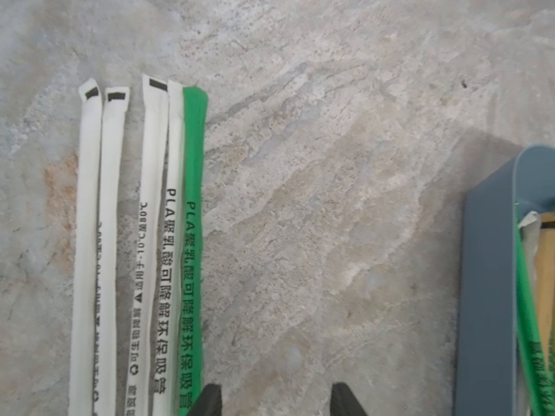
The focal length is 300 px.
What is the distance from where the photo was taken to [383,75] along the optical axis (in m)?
0.217

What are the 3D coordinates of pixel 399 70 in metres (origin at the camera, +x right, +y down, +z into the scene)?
(0.088, -0.093, 0.222)

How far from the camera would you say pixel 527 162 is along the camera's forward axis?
0.177 m

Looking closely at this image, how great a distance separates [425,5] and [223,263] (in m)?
0.248

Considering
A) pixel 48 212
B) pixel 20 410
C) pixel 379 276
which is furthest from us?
pixel 379 276

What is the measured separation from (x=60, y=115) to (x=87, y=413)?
0.451 ft

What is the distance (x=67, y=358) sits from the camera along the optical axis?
0.131 m

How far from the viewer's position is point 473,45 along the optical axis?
24.7 cm

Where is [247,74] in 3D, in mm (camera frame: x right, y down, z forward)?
(-19, -78, 194)

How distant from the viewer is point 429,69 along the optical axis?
0.751ft

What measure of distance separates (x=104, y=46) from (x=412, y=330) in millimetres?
234

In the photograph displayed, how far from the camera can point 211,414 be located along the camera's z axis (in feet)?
0.253

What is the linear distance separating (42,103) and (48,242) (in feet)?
0.235

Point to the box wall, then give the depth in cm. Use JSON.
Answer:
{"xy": [482, 323], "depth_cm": 15.2}

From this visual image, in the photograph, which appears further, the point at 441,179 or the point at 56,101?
the point at 441,179

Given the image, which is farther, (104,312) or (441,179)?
(441,179)

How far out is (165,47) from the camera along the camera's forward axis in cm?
18.8

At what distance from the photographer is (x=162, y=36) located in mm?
190
